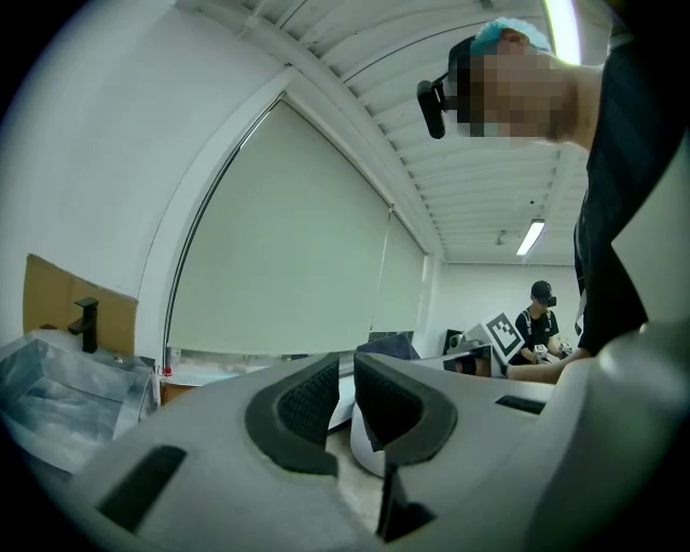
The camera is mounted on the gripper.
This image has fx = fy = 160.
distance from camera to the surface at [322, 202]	128 cm
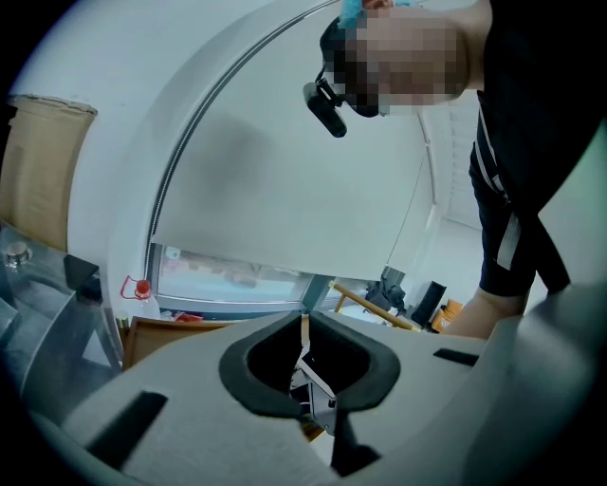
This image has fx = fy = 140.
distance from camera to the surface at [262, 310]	72 cm
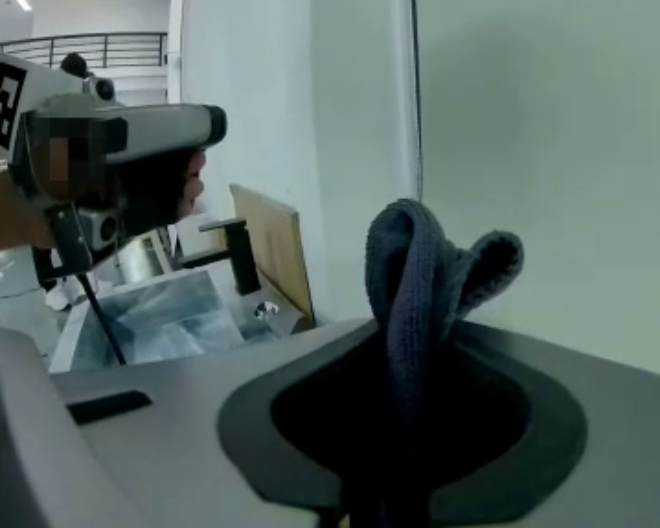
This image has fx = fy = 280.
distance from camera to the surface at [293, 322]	57 cm
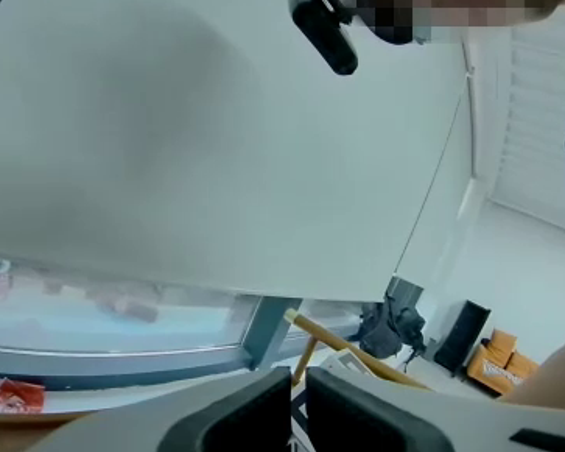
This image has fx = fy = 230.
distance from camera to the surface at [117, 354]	52 cm
